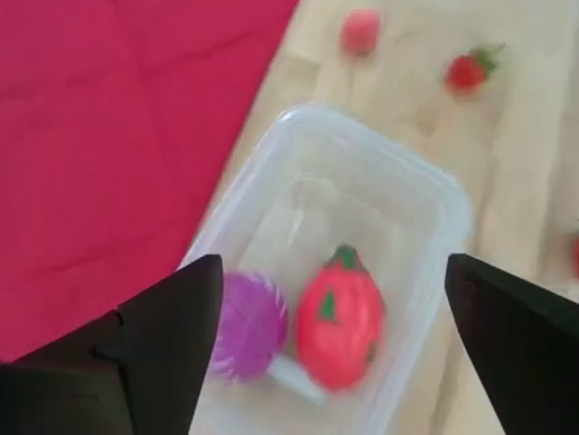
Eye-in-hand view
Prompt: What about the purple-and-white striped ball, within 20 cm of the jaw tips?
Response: Yes

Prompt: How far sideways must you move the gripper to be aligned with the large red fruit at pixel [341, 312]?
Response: 1.1 cm right

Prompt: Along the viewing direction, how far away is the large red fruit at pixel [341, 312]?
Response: 21.4 cm

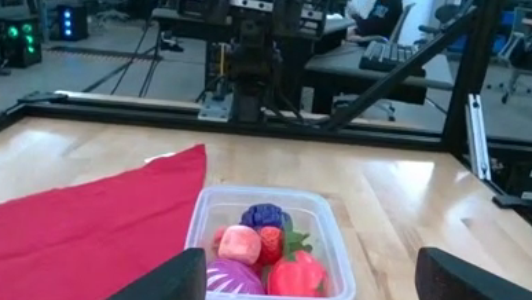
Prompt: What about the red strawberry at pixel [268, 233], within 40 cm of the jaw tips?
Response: Yes

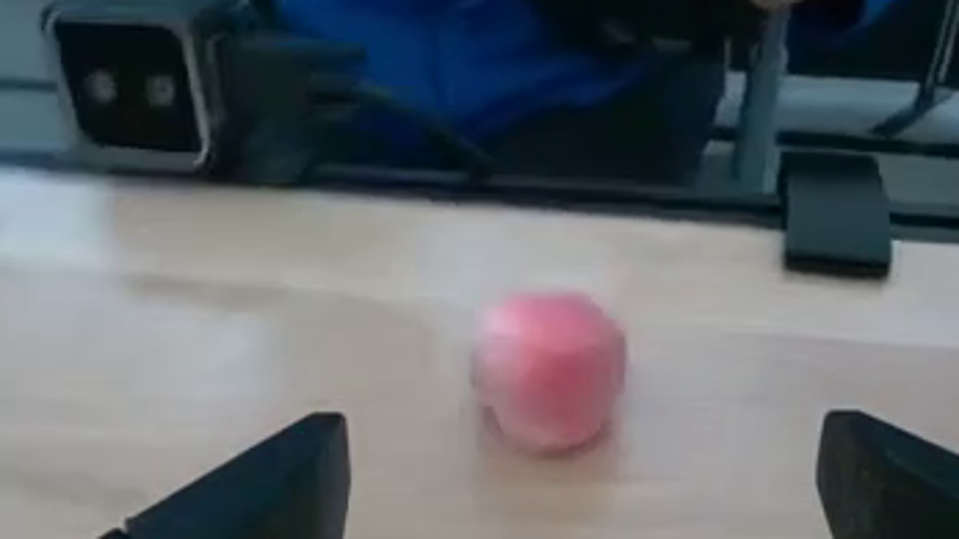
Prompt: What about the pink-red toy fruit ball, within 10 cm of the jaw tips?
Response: Yes

